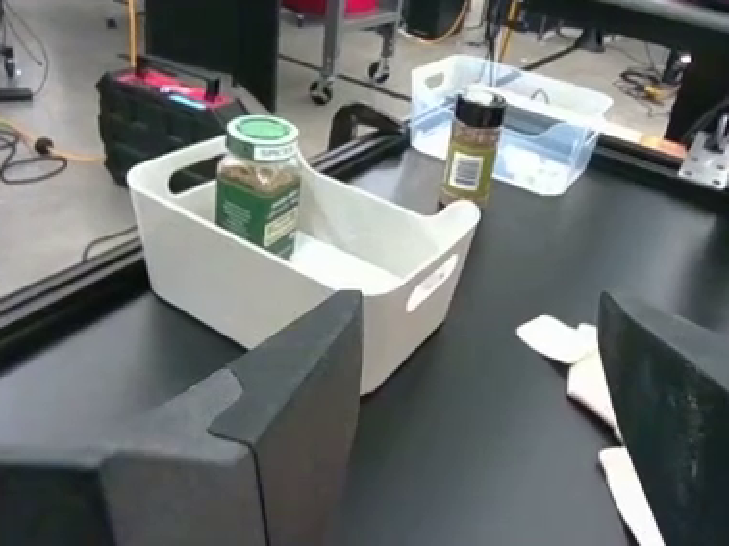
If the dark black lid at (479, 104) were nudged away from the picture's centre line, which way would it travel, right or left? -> Right.
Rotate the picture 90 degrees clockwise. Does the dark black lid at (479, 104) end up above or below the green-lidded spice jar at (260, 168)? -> Below.
